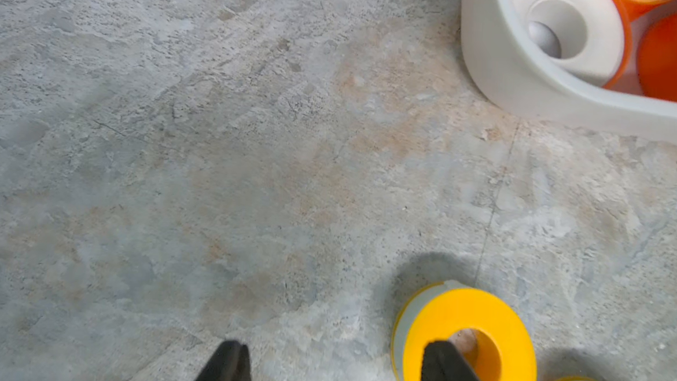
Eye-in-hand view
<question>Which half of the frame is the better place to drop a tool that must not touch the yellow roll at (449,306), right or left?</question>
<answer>left</answer>
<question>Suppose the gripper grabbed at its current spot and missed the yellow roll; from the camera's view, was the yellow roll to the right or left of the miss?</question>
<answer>right</answer>
